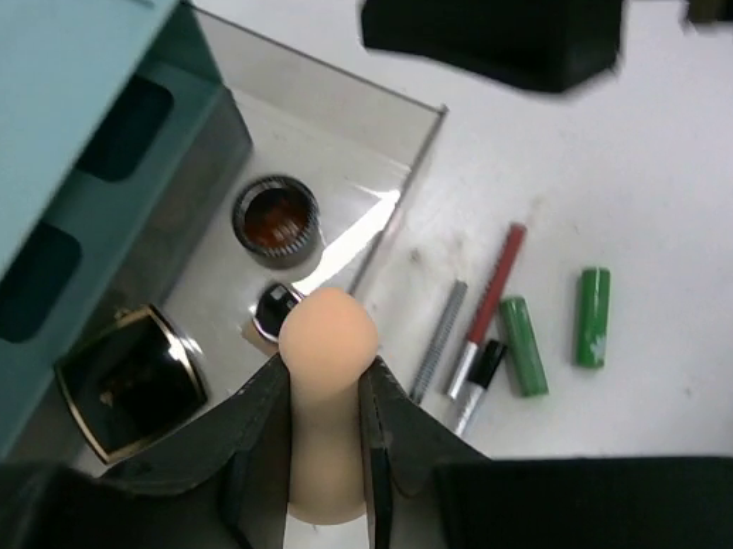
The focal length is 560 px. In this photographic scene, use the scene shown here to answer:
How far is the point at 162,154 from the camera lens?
0.335 m

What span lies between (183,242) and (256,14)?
0.216m

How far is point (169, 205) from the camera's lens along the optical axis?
0.338m

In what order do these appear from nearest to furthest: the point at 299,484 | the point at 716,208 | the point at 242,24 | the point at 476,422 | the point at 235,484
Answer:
the point at 235,484
the point at 299,484
the point at 476,422
the point at 716,208
the point at 242,24

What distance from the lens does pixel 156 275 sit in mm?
358

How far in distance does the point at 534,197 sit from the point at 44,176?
316mm

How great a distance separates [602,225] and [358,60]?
0.228 metres

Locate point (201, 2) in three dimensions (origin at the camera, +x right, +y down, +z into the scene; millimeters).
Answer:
(-139, -228, 473)

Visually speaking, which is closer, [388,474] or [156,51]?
[388,474]

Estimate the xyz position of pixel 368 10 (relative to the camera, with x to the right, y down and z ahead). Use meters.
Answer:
(0.001, -0.070, 0.151)

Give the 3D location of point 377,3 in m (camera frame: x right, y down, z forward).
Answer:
(0.003, -0.070, 0.147)

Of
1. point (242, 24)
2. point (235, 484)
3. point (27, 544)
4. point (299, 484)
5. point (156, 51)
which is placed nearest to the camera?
point (27, 544)

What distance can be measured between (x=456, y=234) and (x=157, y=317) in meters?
0.218

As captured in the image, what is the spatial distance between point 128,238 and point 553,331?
0.284m

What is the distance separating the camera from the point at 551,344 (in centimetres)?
38.3

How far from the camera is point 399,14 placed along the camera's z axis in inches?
5.60

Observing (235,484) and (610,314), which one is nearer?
(235,484)

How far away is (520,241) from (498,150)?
7.7 centimetres

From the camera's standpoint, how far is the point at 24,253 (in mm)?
319

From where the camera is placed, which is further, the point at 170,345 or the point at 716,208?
the point at 716,208

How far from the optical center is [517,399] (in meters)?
0.374

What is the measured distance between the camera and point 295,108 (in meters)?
0.441

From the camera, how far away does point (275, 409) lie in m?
0.099
